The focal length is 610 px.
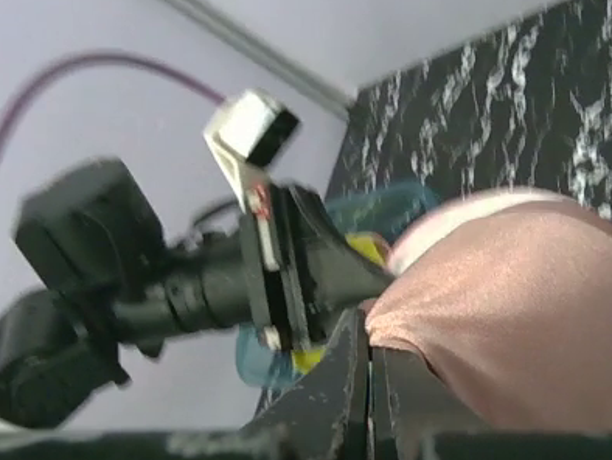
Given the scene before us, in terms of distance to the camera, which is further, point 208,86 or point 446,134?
point 208,86

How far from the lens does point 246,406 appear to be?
3.195 ft

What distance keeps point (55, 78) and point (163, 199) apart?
21.8cm

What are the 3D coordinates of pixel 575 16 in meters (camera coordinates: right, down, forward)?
(0.323, -0.257, 0.700)

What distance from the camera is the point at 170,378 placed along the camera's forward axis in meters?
0.92

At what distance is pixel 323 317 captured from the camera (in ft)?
1.16

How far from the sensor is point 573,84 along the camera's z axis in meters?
0.66

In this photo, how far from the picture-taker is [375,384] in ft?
0.32

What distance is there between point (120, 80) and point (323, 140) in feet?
1.17

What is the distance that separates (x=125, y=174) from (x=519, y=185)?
45.9 cm

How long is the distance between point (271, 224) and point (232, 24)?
73.8 cm

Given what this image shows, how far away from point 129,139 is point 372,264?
657 millimetres

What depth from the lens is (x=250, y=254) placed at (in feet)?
1.15

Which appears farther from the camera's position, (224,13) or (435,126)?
(224,13)

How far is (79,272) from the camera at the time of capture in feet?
1.18

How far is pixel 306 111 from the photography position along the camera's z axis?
1.09 metres

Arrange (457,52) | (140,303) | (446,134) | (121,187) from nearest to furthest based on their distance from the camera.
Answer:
(121,187)
(140,303)
(446,134)
(457,52)

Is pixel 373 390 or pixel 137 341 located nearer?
pixel 373 390

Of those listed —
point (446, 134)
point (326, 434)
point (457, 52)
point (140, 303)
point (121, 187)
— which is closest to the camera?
point (326, 434)

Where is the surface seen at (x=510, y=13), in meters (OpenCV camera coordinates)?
(0.273, -0.290, 0.791)

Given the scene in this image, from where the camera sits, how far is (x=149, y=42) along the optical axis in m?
0.95

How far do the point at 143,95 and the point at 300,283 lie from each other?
674 mm

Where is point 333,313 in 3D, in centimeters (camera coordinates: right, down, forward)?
(1.6, 4.8, 35.4)
